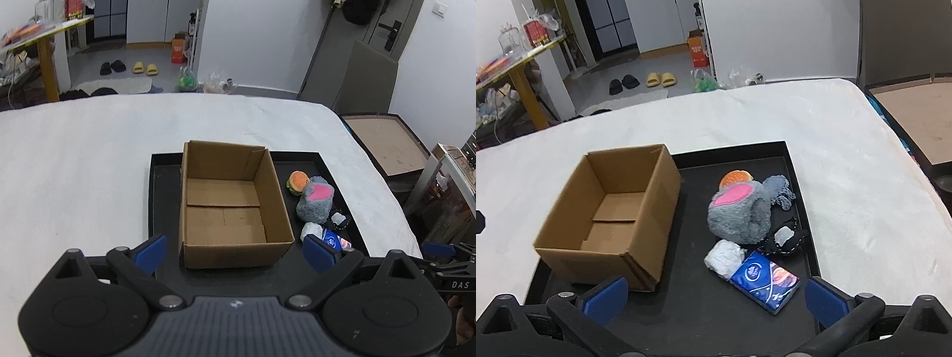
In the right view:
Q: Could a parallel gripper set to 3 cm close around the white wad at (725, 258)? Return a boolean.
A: False
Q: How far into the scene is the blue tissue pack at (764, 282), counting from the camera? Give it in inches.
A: The camera is separated from the blue tissue pack at (764, 282) by 13.3 in.
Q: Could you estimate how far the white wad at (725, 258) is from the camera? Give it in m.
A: In camera coordinates, the white wad at (725, 258) has a depth of 0.363 m.
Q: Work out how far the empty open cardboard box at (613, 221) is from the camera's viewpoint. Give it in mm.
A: Seen from the camera, the empty open cardboard box at (613, 221) lies at a depth of 466 mm.
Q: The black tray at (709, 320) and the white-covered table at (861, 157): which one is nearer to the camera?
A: Looking at the black tray at (709, 320) and the white-covered table at (861, 157), what sits nearer the lens is the black tray.
